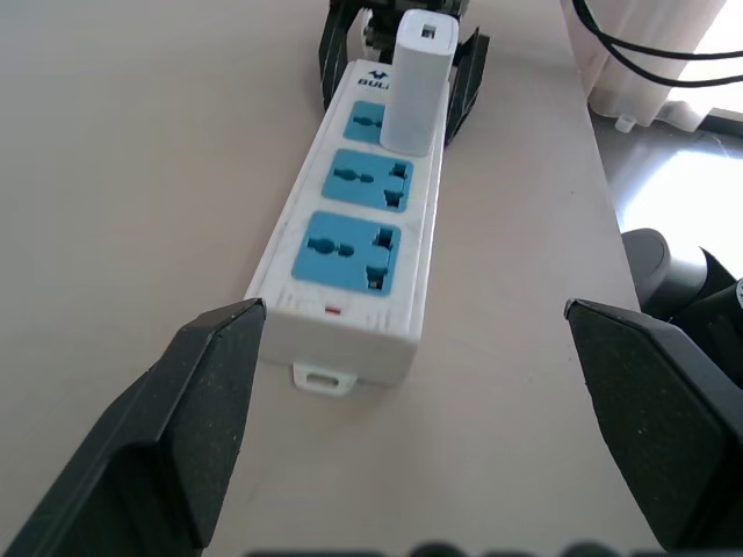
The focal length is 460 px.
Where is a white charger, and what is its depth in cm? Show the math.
Pixel: (426, 34)
Opposite edges: (392, 77), (448, 88)
Span in pixels = √((448 − 392)² + (88 − 77)²) = 57 px
Physical span ≈ 2.1 cm
Depth = focal length × physical span / span in pixels = 460 × 2.1 / 57 = 16.9 cm
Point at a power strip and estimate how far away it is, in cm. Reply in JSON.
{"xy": [341, 273], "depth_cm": 14.8}
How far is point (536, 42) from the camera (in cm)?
37.0
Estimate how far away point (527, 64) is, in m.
0.344
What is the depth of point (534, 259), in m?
0.215
